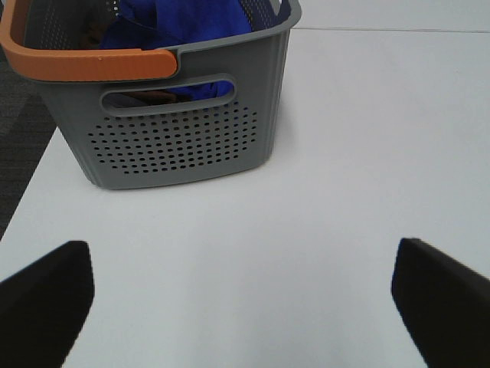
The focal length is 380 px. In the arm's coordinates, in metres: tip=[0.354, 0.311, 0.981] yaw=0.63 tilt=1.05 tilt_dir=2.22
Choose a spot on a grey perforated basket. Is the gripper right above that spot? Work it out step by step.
Grey perforated basket: at (180, 138)
Where the gripper would land: below the picture
Offset right in the picture ≈ -0.067 m
Offset up in the picture ≈ 0.219 m
Picture right, in the arm's axes = (cos(yaw), sin(yaw)) = (cos(0.63), sin(0.63)) = (0.808, 0.589)
Picture up, in the arm's axes = (-sin(yaw), cos(yaw)) = (-0.589, 0.808)
Move = offset right * picture right + offset up * picture up = -0.067 * (0.808, 0.589) + 0.219 * (-0.589, 0.808) = (-0.183, 0.137) m
New position = tip + move = (0.354, 0.311) + (-0.183, 0.137) = (0.171, 0.448) m
Distance to move = sqrt((-0.183)^2 + 0.137^2) = 0.229 m
Lined up (within 0.02 m)? 0.229 >= 0.02, so no
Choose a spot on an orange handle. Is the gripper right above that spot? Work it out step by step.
Orange handle: at (93, 63)
Where the gripper would land: below the picture
Offset right in the picture ≈ -0.119 m
Offset up in the picture ≈ 0.202 m
Picture right, in the arm's axes = (cos(yaw), sin(yaw)) = (cos(0.63), sin(0.63)) = (0.808, 0.589)
Picture up, in the arm's axes = (-sin(yaw), cos(yaw)) = (-0.589, 0.808)
Move = offset right * picture right + offset up * picture up = -0.119 * (0.808, 0.589) + 0.202 * (-0.589, 0.808) = (-0.215, 0.093) m
New position = tip + move = (0.354, 0.311) + (-0.215, 0.093) = (0.139, 0.404) m
Distance to move = sqrt((-0.215)^2 + 0.093^2) = 0.234 m
Lined up (within 0.02 m)? 0.234 >= 0.02, so no
